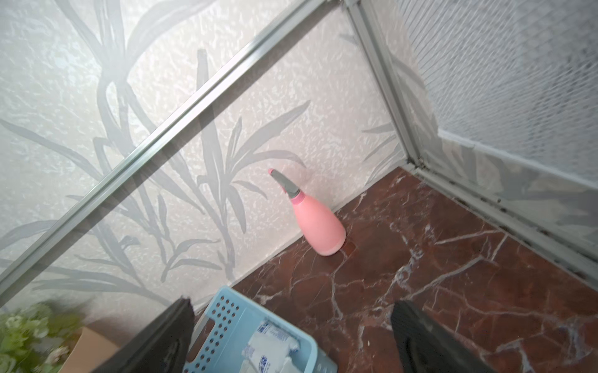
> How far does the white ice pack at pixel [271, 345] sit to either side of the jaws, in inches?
1.5 left
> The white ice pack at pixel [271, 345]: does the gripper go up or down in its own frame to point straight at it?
down
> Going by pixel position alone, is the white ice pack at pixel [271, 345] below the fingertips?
yes
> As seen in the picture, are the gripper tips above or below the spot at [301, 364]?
above
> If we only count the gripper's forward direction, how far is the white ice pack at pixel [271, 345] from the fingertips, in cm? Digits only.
15.3
